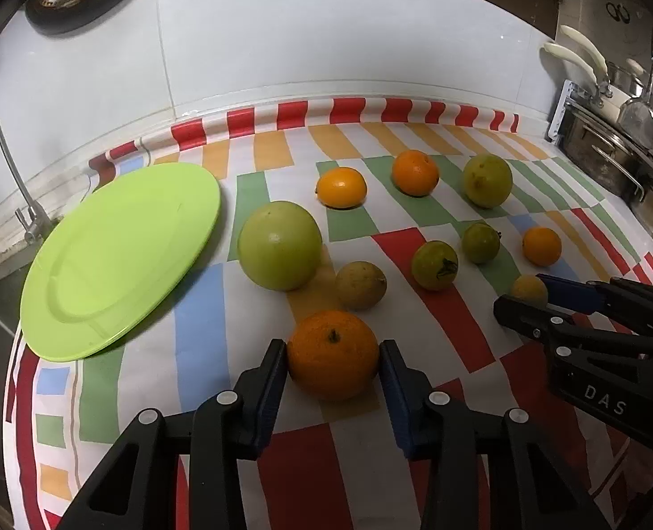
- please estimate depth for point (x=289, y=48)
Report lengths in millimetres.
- 266 millimetres
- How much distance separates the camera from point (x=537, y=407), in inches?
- 4.1 inches
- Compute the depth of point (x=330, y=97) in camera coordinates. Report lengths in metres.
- 0.314 metres
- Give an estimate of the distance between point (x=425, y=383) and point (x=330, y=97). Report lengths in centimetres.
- 35.0 centimetres
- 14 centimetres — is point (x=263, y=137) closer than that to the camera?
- no
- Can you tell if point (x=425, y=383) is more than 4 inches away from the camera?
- no
